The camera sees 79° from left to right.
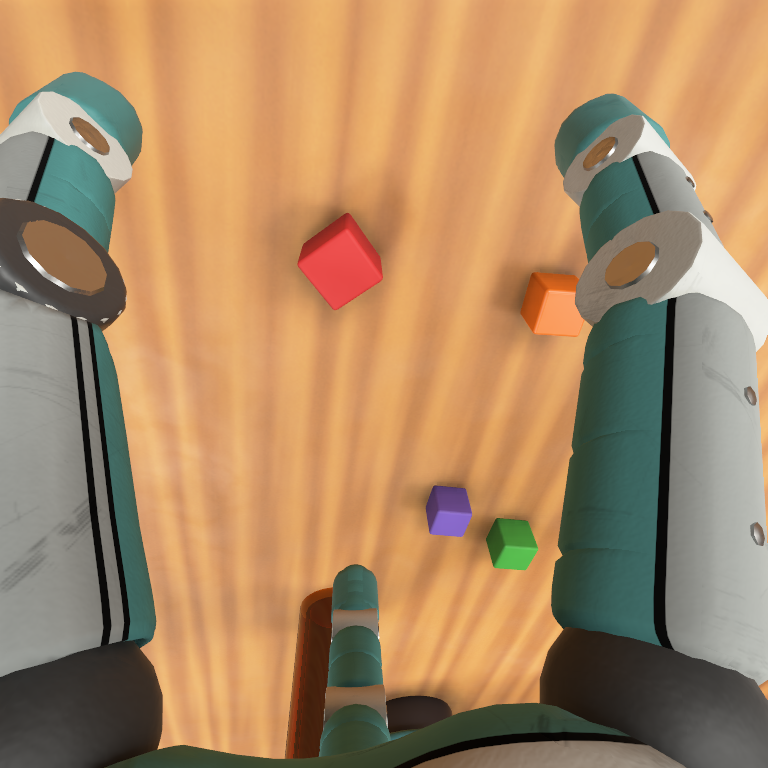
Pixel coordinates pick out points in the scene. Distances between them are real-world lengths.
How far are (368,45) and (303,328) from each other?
138mm

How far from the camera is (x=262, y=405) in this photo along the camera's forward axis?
0.975ft

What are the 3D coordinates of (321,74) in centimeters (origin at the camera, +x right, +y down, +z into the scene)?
(-2.7, -13.3, 20.0)

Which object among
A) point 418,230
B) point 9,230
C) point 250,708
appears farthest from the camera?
point 250,708

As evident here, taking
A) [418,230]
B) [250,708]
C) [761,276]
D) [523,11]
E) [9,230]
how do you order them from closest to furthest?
[9,230], [523,11], [418,230], [761,276], [250,708]

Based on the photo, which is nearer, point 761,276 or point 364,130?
point 364,130

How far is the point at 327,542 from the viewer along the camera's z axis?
37.8cm

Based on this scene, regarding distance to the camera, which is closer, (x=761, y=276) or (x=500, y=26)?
(x=500, y=26)

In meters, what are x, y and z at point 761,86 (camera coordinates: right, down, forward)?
(0.170, -0.134, 0.210)

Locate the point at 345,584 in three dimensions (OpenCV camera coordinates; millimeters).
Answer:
(-15, 78, 182)

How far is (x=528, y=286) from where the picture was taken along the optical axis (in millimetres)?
257

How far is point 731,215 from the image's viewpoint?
0.797 ft

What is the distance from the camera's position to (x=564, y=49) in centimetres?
19.9

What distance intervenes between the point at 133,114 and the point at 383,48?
14.3 cm

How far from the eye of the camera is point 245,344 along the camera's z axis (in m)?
0.27

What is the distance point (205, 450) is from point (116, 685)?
0.967 ft

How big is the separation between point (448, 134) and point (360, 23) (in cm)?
5.7

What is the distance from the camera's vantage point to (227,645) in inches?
18.13

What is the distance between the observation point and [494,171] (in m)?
0.23

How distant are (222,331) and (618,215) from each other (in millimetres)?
234

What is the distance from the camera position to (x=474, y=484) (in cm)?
34.8

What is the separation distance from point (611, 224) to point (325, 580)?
1.310 feet

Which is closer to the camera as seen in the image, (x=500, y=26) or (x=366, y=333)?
(x=500, y=26)
